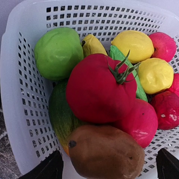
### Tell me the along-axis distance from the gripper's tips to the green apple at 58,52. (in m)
about 0.088 meters

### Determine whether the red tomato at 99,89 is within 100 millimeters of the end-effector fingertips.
yes

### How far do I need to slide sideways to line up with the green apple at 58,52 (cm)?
left 6.3 centimeters

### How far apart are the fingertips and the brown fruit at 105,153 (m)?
about 0.006 meters

